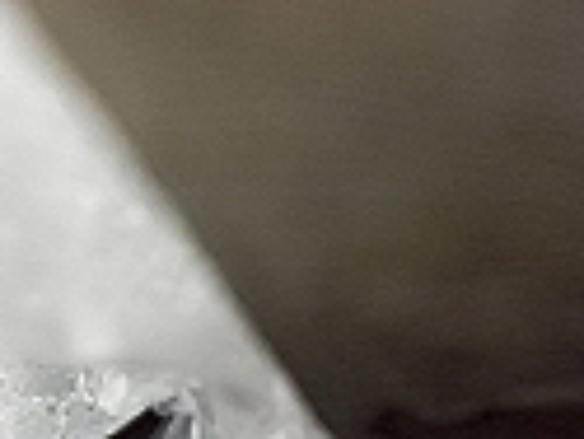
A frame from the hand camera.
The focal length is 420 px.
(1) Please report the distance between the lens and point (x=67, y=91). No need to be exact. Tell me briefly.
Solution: I'd say 76 millimeters.
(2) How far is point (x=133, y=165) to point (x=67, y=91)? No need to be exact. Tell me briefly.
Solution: Roughly 18 millimeters in a straight line.
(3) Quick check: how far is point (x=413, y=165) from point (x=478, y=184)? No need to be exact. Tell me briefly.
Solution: Close to 12 millimeters.
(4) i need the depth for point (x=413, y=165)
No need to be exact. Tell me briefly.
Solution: Close to 76 millimeters.
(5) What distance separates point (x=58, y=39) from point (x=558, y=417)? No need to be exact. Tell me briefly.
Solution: I'd say 116 millimeters.
